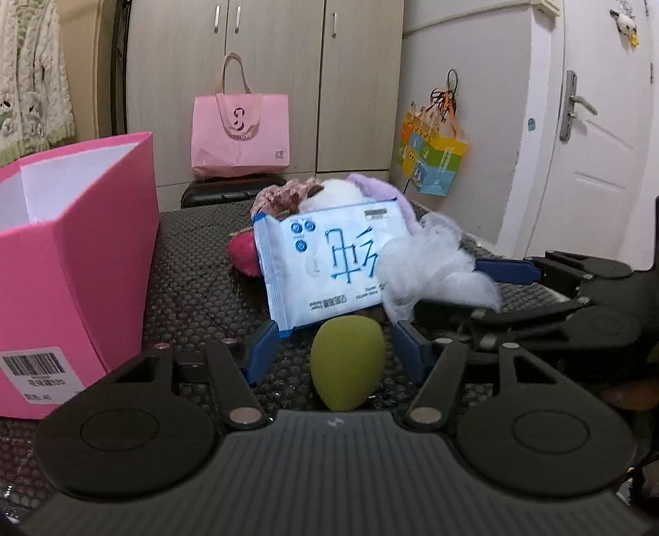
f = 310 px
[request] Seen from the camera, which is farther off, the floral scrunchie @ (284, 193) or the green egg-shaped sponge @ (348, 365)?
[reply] The floral scrunchie, by depth.
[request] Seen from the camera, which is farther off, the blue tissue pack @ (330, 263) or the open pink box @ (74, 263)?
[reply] The blue tissue pack, by depth.
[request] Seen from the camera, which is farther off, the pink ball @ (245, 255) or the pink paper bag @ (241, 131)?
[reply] The pink paper bag, by depth.
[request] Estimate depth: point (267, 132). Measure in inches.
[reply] Estimated at 35.3 inches.
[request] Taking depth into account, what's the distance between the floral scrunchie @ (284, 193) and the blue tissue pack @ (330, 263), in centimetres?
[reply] About 11.1 centimetres.
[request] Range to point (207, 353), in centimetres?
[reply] 9.1 centimetres.
